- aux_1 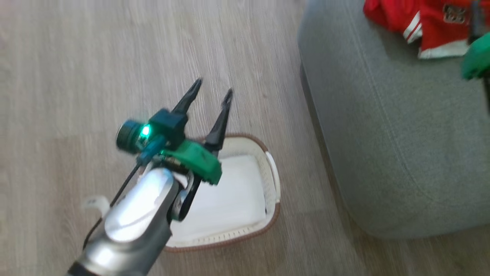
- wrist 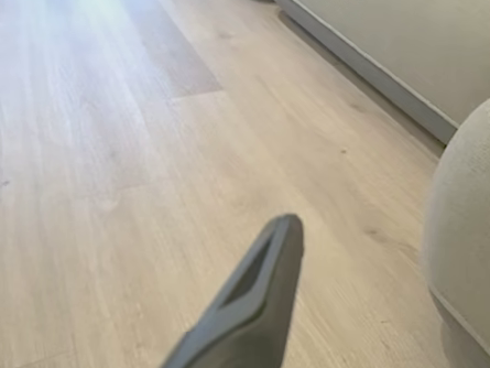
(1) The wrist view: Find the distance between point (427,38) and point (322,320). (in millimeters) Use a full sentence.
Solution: The estimated distance from point (322,320) to point (427,38) is 523 millimeters.
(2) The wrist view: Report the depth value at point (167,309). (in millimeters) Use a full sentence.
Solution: Looking through the camera, point (167,309) is about 767 millimeters away.
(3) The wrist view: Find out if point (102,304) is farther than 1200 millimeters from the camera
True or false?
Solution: False
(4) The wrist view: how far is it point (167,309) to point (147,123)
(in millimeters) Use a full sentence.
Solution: Measured in 3D, the distance from point (167,309) to point (147,123) is 507 millimeters.
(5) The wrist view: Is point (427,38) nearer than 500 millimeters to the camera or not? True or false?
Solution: False
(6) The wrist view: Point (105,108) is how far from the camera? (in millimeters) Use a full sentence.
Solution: The camera's distance to point (105,108) comes out to 1240 millimeters.
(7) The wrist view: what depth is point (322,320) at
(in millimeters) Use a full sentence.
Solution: Point (322,320) is at a depth of 716 millimeters.
